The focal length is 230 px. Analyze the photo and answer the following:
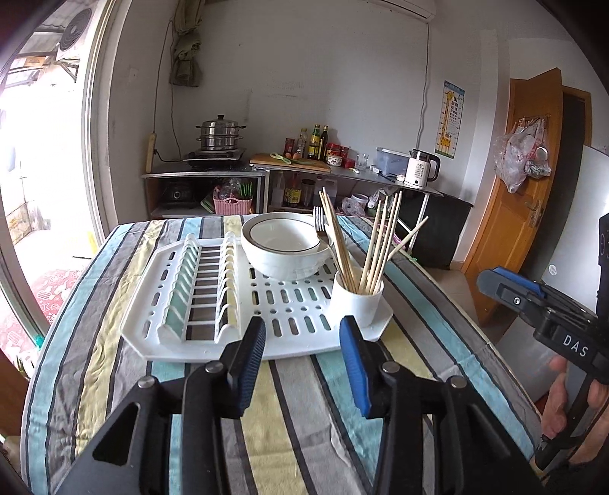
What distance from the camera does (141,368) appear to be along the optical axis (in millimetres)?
215

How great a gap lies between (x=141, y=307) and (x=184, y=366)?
0.121 meters

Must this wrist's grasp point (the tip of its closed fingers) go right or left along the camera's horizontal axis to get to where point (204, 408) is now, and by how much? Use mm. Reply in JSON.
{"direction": "left", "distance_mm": 28}

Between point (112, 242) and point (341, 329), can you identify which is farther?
point (112, 242)

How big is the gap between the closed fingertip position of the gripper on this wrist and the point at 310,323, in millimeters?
194

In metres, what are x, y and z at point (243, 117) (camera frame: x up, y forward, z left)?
(1.002, 1.375, 0.403)

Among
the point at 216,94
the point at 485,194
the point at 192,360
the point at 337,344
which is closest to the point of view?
the point at 192,360

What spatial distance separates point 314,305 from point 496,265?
5.739 feet

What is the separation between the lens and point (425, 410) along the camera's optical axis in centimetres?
6.1

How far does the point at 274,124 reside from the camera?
1.422 metres

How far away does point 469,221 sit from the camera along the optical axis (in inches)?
66.24

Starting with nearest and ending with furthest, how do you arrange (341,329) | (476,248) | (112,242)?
(341,329), (112,242), (476,248)

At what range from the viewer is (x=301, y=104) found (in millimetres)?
1359

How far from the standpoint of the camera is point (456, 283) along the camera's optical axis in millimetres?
1753

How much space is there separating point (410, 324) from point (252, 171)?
109.0cm

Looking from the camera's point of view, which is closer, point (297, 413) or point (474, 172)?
point (297, 413)

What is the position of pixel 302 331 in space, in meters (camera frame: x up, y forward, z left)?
(-0.092, 0.302, -0.002)

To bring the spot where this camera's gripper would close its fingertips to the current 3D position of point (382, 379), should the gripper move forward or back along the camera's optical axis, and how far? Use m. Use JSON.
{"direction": "back", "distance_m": 0.057}

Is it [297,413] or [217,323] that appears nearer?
[297,413]

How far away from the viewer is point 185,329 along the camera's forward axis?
27.2 cm

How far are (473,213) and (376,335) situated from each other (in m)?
2.043

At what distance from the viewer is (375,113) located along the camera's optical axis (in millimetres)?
1402

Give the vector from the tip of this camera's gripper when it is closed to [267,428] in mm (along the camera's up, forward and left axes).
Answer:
(-133, 61, 34)

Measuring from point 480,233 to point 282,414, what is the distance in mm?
2267

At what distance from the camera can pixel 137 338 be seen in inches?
9.25

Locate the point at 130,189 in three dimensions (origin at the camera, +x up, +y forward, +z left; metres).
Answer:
(0.388, 0.973, 0.919)

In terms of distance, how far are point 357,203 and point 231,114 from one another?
1.098 meters
